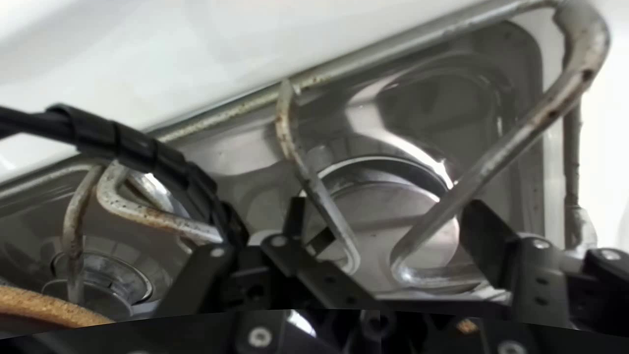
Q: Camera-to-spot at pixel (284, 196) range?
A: Its depth is about 233 millimetres.
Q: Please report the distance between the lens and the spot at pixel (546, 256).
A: Maybe 113 millimetres.
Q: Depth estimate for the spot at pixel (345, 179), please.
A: 216 millimetres, roughly.
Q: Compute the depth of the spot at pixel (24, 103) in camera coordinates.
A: Its depth is about 192 millimetres.
